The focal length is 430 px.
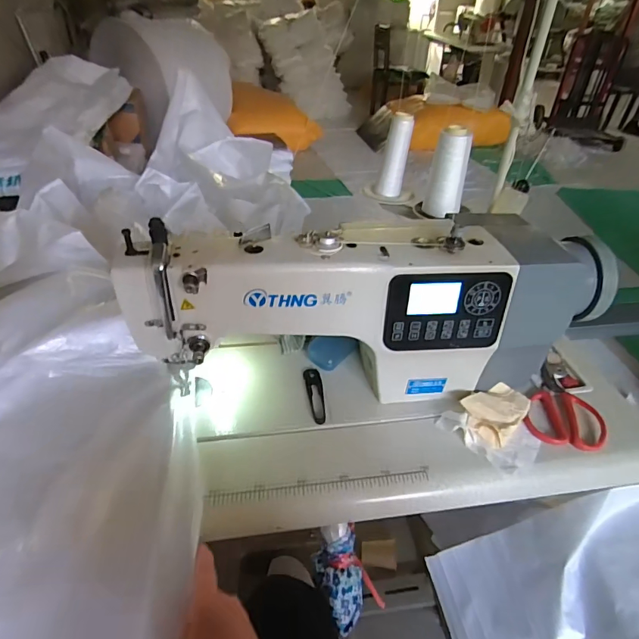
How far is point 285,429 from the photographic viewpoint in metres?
0.576

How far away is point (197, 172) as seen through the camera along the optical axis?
199.7cm

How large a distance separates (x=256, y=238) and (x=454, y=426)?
1.168 feet

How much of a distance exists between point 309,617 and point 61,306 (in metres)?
0.635

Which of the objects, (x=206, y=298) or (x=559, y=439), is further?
(x=559, y=439)

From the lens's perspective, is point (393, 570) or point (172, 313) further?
point (393, 570)

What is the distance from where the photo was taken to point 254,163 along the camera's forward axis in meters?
2.339

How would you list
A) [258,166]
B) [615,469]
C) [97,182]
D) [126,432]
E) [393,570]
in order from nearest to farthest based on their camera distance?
[126,432]
[615,469]
[393,570]
[97,182]
[258,166]

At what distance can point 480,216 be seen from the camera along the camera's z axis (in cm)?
63.4

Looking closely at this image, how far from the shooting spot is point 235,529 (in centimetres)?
48.9

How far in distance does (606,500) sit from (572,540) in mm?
88

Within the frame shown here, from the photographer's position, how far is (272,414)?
60.7 cm

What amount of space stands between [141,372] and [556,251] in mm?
585

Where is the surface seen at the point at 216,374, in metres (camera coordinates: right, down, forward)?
(-0.155, 0.082, 0.650)

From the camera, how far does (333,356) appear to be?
668mm

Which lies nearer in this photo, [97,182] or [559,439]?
[559,439]

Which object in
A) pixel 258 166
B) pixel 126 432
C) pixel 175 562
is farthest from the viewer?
pixel 258 166

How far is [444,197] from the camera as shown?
876 millimetres

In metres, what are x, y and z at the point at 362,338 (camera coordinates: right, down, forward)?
(0.053, 0.023, 0.539)

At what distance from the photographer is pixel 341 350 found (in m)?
0.674

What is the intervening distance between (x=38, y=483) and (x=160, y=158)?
2004mm

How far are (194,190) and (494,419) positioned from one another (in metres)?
1.284

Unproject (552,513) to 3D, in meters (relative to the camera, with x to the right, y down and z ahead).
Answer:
(0.399, 0.332, 0.742)
